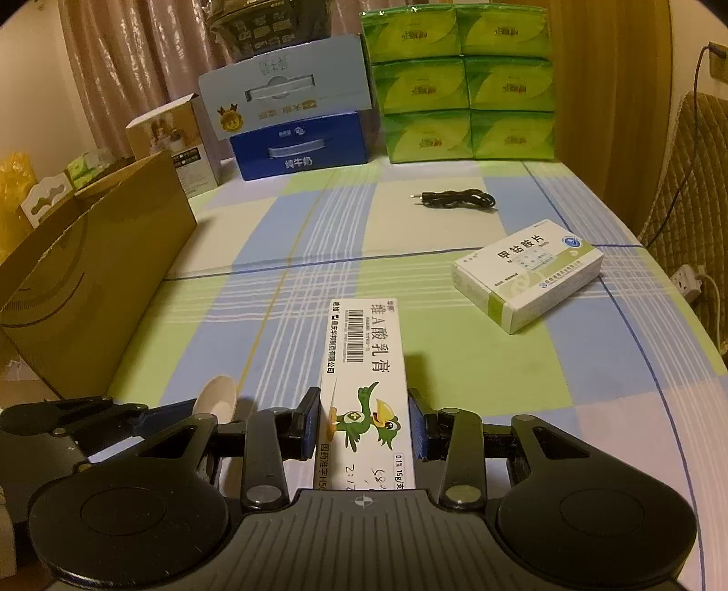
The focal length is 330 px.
closer one (the spot at pixel <203, 229>, the spot at pixel <105, 263>): The spot at pixel <105, 263>.
closest between the spot at pixel <324, 563> and the spot at pixel <260, 235>: The spot at pixel <324, 563>.
the spot at pixel <456, 303> z-depth: 26.0 centimetres.
the spot at pixel <86, 343> observed depth: 22.4 centimetres.
the spot at pixel <381, 78> distance from viewpoint: 40.0 centimetres.
the spot at pixel <260, 235>–the spot at pixel <381, 78> distance: 28.3 centimetres.
